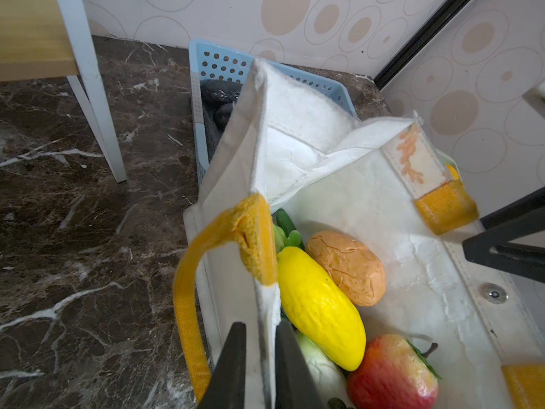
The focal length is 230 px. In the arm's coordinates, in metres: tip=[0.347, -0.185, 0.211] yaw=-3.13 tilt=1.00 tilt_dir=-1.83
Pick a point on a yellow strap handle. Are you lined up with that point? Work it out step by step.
Yellow strap handle: pixel (243, 225)
Going straight down, the gripper lands at: (258, 336)
Offset right in the picture ≈ -0.015 m
Offset up in the picture ≈ 0.037 m
Picture right, in the arm's axes = (cos(yaw), sin(yaw)) = (cos(-3.13), sin(-3.13)) = (-1.000, -0.012)
Picture up, in the arm's axes = (-sin(yaw), cos(yaw)) = (0.012, -1.000)
Move = offset right × picture right + offset up × picture up = -0.015 × (-1.000, -0.012) + 0.037 × (0.012, -1.000) = (0.015, -0.037) m
Target = tip + move = (0.347, -0.185) + (0.015, -0.037) = (0.362, -0.222) m
Length of the move = √(0.015² + (-0.037)²) = 0.040 m
Lined up (within 0.02 m)? 0.040 ≥ 0.02, so no
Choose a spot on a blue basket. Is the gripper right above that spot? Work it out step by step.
Blue basket: pixel (216, 61)
Going straight down, the gripper lands at: (258, 336)
Offset right in the picture ≈ -0.016 m
Offset up in the picture ≈ 0.357 m
Picture right, in the arm's axes = (cos(yaw), sin(yaw)) = (cos(-3.13), sin(-3.13)) = (-1.000, -0.012)
Picture up, in the arm's axes = (-sin(yaw), cos(yaw)) = (0.012, -1.000)
Move = offset right × picture right + offset up × picture up = -0.016 × (-1.000, -0.012) + 0.357 × (0.012, -1.000) = (0.020, -0.357) m
Target = tip + move = (0.347, -0.185) + (0.020, -0.357) = (0.367, -0.542) m
Length of the move = √(0.020² + (-0.357)²) = 0.358 m
Lined up (within 0.02 m)? 0.358 ≥ 0.02, so no
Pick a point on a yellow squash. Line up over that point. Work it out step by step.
Yellow squash: pixel (318, 307)
Going straight down, the gripper lands at: (258, 336)
Offset right in the picture ≈ 0.092 m
Offset up in the picture ≈ 0.020 m
Picture right, in the arm's axes = (cos(yaw), sin(yaw)) = (cos(-3.13), sin(-3.13)) = (-1.000, -0.012)
Picture up, in the arm's axes = (-sin(yaw), cos(yaw)) = (0.012, -1.000)
Move = offset right × picture right + offset up × picture up = 0.092 × (-1.000, -0.012) + 0.020 × (0.012, -1.000) = (-0.092, -0.021) m
Target = tip + move = (0.347, -0.185) + (-0.092, -0.021) = (0.255, -0.206) m
Length of the move = √((-0.092)² + (-0.021)²) = 0.094 m
Lined up already (within 0.02 m)? 0.094 ≥ 0.02, so no
